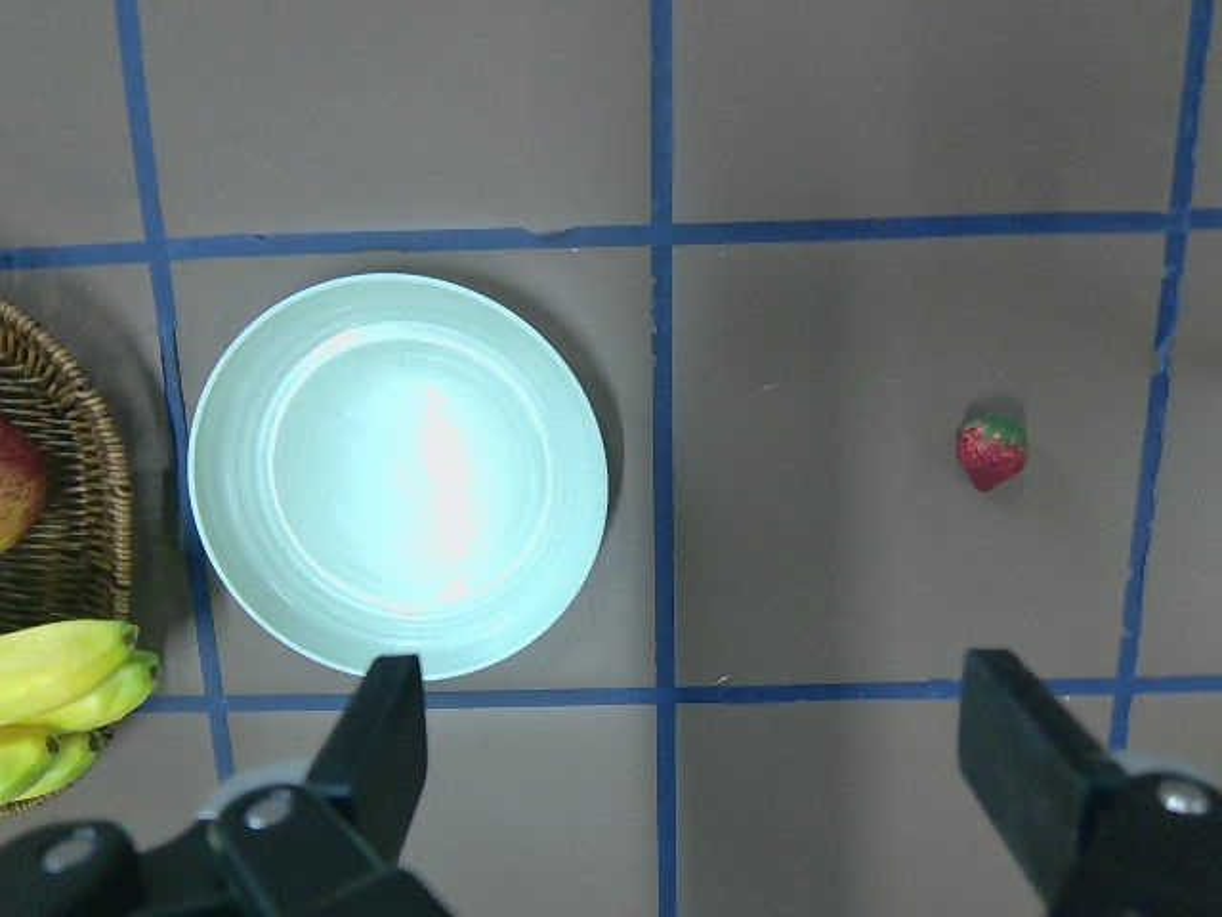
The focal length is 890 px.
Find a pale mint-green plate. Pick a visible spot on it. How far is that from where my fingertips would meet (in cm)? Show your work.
Where the fingertips would meet: pixel (690, 672), depth ≈ 15.9 cm
Pale mint-green plate: pixel (396, 463), depth ≈ 43.5 cm
Ahead = object depth − fingertip depth = 43.5 − 15.9 = 27.6 cm
Right of the fingertips ≈ -12.3 cm
Down from the fingertips ≈ -3.5 cm
Distance = √(ahead² + right² + down²) = √(27.6² + (-12.3)² + (-3.5)²) = 30.4 cm
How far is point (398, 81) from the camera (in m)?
0.404
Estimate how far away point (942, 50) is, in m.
0.398
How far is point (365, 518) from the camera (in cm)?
44.1
